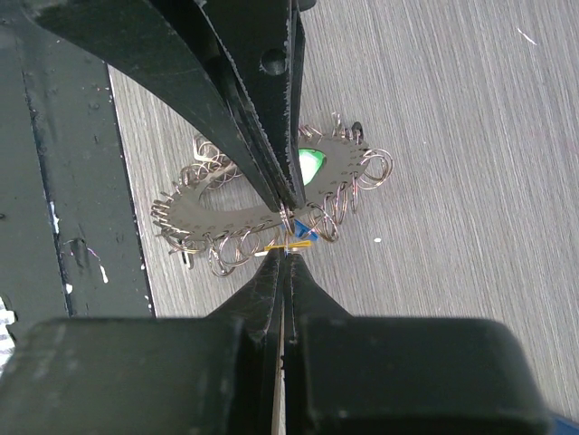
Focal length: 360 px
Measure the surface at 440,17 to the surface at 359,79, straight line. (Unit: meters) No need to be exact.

roughly 0.10 m

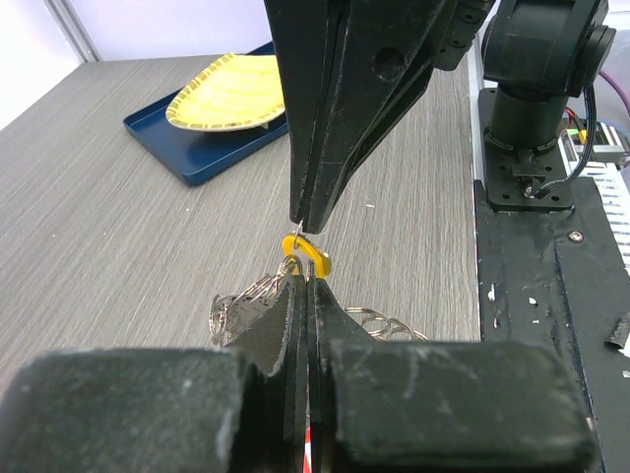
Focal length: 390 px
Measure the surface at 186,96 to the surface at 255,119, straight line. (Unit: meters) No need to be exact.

roughly 0.14 m

